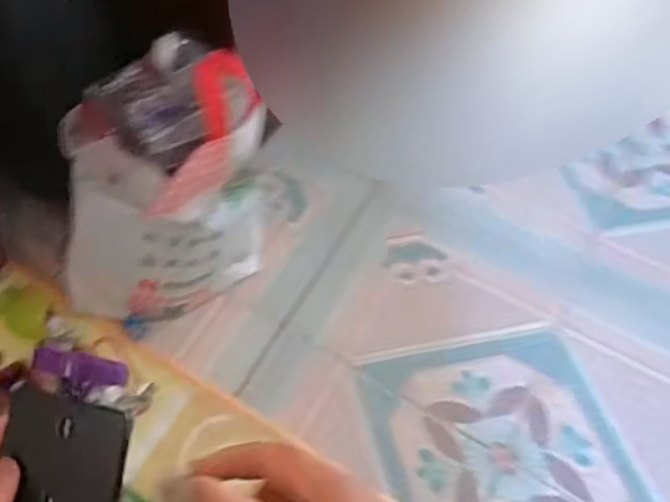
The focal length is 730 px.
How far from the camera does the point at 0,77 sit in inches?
29.87

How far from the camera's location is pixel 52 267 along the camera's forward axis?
971mm

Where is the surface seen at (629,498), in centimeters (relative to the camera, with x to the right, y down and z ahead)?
(31.5, 27.4, 95.8)

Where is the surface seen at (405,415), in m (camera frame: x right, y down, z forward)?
(0.075, 0.198, 0.961)

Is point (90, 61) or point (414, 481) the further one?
point (414, 481)

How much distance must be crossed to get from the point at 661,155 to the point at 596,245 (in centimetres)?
24.2

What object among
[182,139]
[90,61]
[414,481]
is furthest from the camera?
[414,481]

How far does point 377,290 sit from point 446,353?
4.79 inches

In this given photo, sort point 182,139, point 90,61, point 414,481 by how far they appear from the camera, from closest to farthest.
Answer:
point 182,139
point 90,61
point 414,481

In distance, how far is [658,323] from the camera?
3.639 ft

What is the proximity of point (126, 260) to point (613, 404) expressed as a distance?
62.8 cm

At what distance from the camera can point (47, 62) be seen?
786 millimetres

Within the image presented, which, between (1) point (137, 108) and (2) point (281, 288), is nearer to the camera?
(1) point (137, 108)

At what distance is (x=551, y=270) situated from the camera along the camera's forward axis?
1166 mm

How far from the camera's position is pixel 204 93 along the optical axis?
73.0cm

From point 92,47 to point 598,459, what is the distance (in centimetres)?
77.0

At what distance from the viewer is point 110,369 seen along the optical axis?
0.377 meters

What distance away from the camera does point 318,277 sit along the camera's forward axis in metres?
1.032

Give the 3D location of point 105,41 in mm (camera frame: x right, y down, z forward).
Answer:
(-279, -255, 830)

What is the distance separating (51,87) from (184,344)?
1.234 feet

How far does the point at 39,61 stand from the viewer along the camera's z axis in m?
0.779

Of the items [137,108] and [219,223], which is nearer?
[137,108]

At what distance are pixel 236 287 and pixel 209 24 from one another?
0.367 meters
